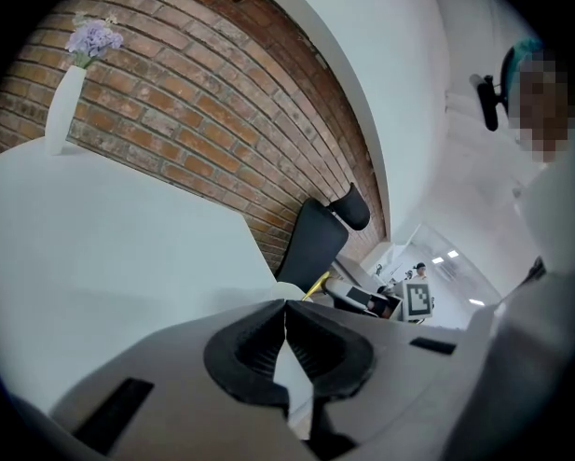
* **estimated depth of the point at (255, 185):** 0.564 metres
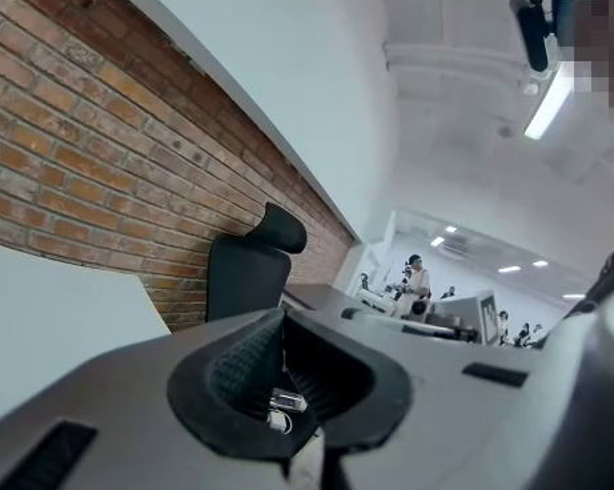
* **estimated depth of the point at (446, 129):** 2.246 metres
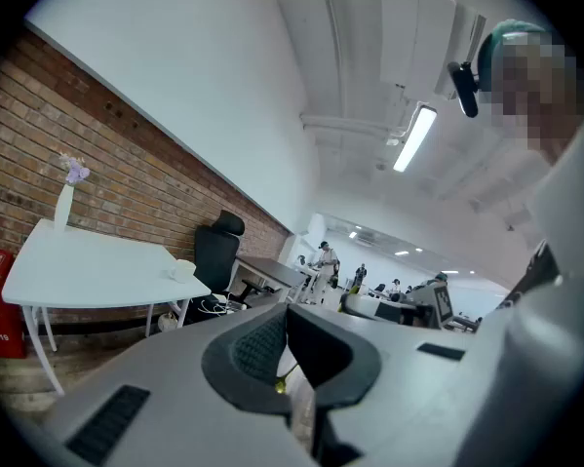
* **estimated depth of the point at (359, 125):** 1.541 metres
